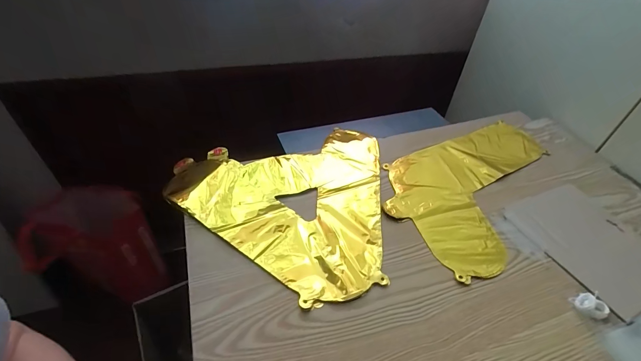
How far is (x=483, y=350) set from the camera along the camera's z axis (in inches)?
14.33

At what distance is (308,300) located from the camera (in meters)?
0.388

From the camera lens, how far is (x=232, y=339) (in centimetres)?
35.2

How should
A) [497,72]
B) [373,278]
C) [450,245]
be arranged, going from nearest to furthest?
[373,278]
[450,245]
[497,72]

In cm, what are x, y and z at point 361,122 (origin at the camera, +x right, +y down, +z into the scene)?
(9.6, -13.6, 73.9)

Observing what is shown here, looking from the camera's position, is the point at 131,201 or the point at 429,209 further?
the point at 131,201

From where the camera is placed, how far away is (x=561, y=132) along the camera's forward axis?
0.717 m

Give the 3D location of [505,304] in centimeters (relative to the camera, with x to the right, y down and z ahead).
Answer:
(24.0, 16.1, 40.7)

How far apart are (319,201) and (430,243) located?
181mm

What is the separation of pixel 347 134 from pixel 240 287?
377 millimetres

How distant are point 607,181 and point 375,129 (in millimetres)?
465

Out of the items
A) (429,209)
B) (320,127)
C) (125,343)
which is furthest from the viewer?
(125,343)

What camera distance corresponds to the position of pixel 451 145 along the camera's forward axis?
2.091 feet

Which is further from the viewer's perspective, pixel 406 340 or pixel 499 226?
pixel 499 226

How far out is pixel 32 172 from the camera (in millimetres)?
1028

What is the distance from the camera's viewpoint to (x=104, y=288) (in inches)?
39.81

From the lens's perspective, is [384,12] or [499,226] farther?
[384,12]

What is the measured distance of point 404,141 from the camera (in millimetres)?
656

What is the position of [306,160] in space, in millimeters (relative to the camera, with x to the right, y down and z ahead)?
(-26, -38, 589)

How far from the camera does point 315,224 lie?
473mm

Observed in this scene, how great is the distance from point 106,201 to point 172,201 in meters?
0.729

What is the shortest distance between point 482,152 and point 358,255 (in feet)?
1.253

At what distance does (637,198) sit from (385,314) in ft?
1.810
